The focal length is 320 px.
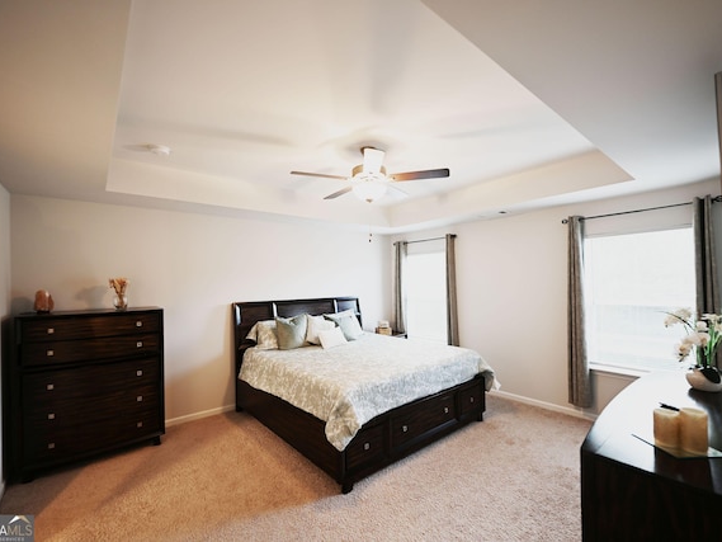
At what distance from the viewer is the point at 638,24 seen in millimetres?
1108

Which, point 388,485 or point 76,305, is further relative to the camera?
point 76,305

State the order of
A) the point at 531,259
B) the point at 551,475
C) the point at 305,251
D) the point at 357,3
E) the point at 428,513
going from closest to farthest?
1. the point at 357,3
2. the point at 428,513
3. the point at 551,475
4. the point at 531,259
5. the point at 305,251

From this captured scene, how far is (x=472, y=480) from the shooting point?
8.19 feet

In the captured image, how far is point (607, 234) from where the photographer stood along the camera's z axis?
347cm

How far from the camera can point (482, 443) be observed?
305cm

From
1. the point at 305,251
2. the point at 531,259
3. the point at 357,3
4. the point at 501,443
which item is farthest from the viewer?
the point at 305,251

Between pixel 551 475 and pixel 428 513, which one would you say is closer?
pixel 428 513

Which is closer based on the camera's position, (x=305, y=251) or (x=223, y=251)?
(x=223, y=251)

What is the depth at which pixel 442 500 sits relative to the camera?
7.46 ft

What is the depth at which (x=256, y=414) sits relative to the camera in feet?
11.8

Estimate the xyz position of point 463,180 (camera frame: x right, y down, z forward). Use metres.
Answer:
(1.19, -1.04, 3.77)

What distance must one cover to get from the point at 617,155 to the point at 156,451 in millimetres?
4470

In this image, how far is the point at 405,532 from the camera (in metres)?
1.98

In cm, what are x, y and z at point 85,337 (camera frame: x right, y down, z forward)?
(-235, 56, 276)

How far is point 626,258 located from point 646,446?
8.96 feet

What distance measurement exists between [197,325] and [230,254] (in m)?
0.93

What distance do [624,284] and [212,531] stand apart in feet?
13.8

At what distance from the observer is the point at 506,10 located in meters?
1.02

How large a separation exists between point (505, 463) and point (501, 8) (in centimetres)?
305

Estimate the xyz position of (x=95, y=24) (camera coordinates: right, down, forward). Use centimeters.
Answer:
(-85, -79, 103)

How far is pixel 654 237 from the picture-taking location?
3.22m

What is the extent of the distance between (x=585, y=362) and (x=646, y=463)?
264 centimetres
